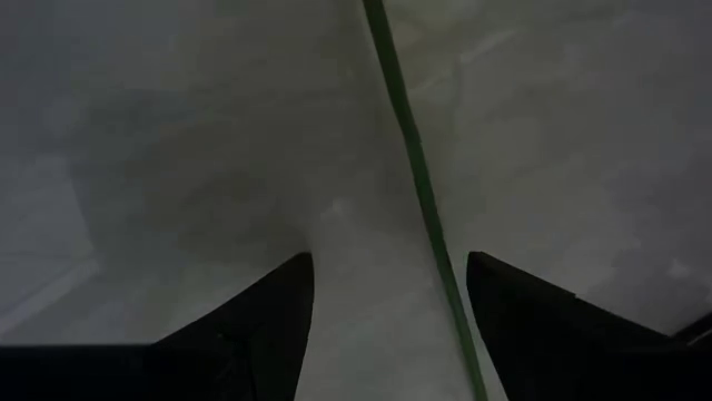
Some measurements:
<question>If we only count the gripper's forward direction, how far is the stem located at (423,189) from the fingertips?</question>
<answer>0.010 metres.</answer>
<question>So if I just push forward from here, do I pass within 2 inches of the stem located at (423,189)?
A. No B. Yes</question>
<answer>B</answer>
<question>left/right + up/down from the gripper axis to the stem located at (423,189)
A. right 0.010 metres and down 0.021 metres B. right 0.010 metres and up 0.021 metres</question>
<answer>B</answer>
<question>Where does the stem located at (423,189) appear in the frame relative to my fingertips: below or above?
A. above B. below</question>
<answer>A</answer>
